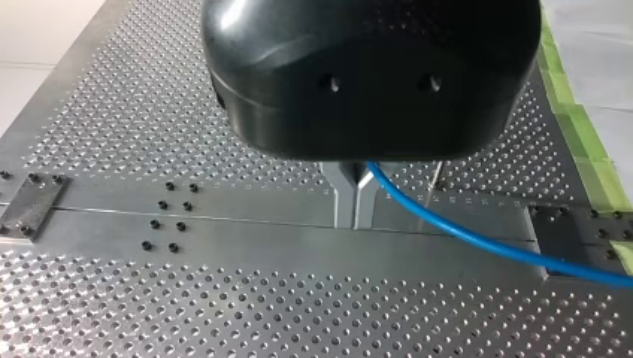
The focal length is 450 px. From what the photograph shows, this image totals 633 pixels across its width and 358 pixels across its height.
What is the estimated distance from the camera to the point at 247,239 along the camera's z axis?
526 mm

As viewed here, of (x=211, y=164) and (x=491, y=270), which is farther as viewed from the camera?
(x=211, y=164)

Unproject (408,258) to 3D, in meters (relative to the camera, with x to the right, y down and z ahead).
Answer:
(0.098, 0.074, 0.514)

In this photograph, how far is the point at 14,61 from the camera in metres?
1.987

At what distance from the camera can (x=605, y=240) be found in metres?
0.536

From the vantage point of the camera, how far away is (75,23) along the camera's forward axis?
183.7 cm

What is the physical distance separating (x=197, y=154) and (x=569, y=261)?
1.561 ft

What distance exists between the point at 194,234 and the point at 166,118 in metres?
0.220

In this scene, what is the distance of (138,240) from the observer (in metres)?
0.521

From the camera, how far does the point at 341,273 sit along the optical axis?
1.638 ft

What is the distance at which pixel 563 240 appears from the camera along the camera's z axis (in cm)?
53.2

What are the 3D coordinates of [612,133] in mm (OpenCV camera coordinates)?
(423, -87, 661)

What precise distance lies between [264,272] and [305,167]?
16.6 centimetres

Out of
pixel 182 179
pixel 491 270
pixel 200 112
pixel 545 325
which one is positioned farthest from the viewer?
pixel 200 112

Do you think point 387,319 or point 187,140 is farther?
point 187,140

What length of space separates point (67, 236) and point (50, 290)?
0.226ft

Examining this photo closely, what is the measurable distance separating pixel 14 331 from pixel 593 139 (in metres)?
0.753

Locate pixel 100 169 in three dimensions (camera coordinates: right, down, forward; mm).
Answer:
(-287, -31, 592)

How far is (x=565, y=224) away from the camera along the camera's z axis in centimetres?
54.7

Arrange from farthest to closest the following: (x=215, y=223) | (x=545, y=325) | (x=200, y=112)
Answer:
1. (x=200, y=112)
2. (x=215, y=223)
3. (x=545, y=325)

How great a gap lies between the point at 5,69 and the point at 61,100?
5.495 ft

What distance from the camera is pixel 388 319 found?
0.465m

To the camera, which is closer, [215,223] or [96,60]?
[215,223]
